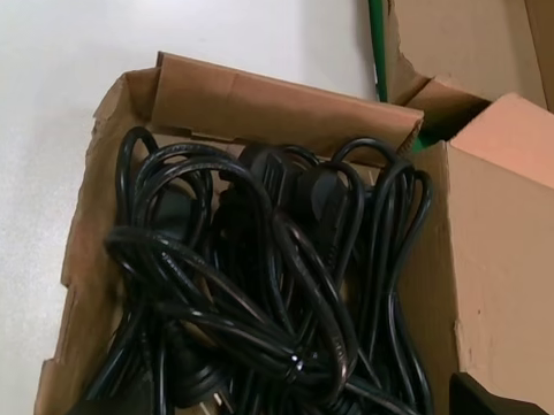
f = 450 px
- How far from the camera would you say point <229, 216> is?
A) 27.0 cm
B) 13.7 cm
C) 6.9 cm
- A) 27.0 cm
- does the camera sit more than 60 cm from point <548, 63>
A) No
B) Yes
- A) No
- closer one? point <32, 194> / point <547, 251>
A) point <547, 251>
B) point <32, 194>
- B) point <32, 194>
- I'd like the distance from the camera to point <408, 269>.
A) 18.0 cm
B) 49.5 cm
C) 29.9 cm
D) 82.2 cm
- C) 29.9 cm
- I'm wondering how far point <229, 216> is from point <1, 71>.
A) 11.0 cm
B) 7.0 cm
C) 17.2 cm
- C) 17.2 cm
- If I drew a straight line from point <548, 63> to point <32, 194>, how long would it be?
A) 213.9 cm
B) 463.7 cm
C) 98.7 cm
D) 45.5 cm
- D) 45.5 cm
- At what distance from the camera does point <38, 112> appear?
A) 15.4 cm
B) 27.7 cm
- B) 27.7 cm
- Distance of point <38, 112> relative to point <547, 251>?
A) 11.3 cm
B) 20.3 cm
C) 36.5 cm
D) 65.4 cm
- C) 36.5 cm
